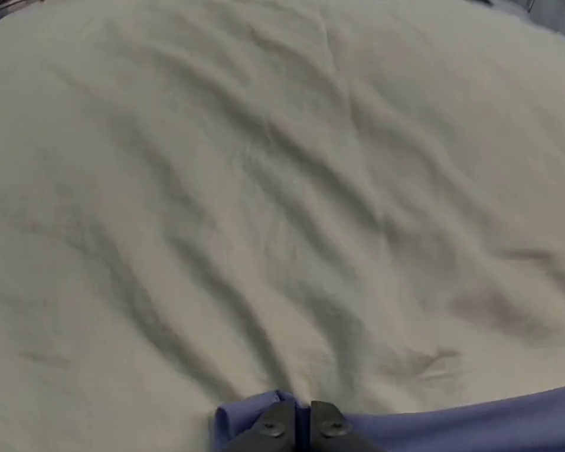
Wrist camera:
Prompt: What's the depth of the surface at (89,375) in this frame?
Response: approximately 10.7 cm

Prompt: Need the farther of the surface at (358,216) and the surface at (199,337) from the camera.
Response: the surface at (358,216)

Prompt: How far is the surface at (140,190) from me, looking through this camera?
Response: approximately 15.3 cm

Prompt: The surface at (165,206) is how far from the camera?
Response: approximately 14.8 cm

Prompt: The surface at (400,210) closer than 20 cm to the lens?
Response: yes

